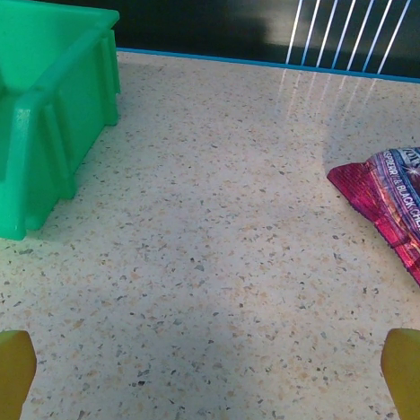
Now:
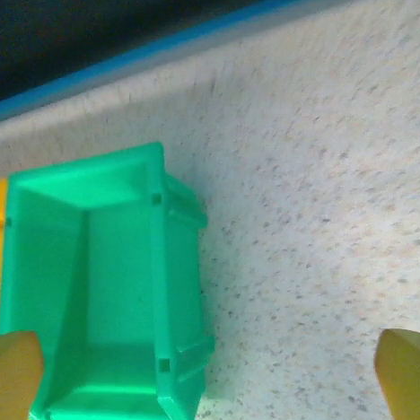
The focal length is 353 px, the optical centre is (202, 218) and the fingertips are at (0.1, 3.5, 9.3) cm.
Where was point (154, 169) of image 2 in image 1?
[106, 18]
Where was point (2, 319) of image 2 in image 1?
out of view
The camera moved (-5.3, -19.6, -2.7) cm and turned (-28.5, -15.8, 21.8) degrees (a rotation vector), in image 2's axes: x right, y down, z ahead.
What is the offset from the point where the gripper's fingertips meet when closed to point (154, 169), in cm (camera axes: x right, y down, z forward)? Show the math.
Same point in image 1: (106, 18)
Lens distortion: small
Corrected for the turn = (106, 18) rotated by (28.5, 15.8, -21.8) degrees = (44, -228)
Shift in y = -228 - 169 = -397 px
Pixels from centre = -228 - 218 = -446 px
Depth = (focal length * move down - pixels from centre * move ahead) / shift = (353 * (-19.6) - (-446) * (-2.7)) / (-397) = (-6918.8 - 1204.2) / (-397) = -8123 / (-397) = 20.5 cm
Right of the camera = (x - centre x) * depth / focal length = (154 - 202) * 20.5 / 353 = -2.8 cm
Down from the camera = (y - centre y) * depth / focal length = (169 - 218) * 20.5 / 353 = -2.8 cm
From the fingertips = (right, down, depth) - fingertips = (-2.8, -2.8, 20.5) - (0.1, 3.5, 9.3) = (-2.9, -6.3, 11.2) cm
Would the fingertips close on that exact spot? no
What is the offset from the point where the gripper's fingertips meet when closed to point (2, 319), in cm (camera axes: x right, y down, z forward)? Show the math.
Same point in image 1: out of view, so can't triangulate
Depth ≈ 21.8 cm
Right of the camera ≈ -12.5 cm
Down from the camera ≈ 6.3 cm
From the fingertips = (right, down, depth) - fingertips = (-12.5, 6.3, 21.8) - (0.1, 3.5, 9.3) = (-12.6, 2.8, 12.5) cm
Would the fingertips close on that exact spot? no
